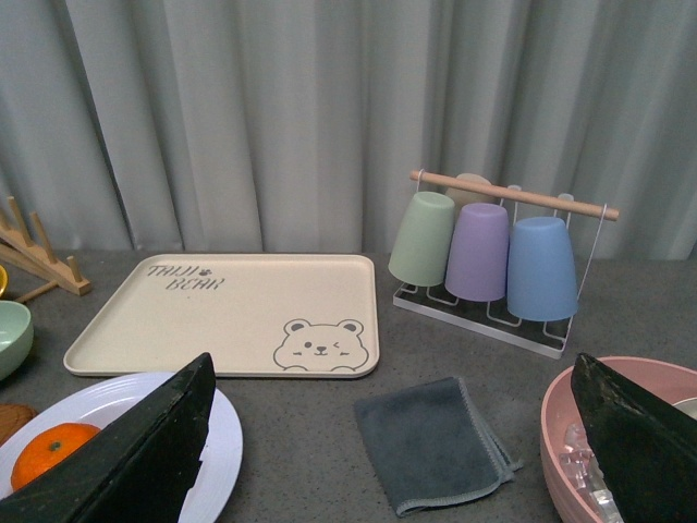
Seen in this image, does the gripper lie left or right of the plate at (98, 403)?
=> right
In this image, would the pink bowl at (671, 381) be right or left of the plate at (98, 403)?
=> right
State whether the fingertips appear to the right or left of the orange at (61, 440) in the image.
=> right
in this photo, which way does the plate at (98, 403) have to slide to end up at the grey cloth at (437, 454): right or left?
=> right
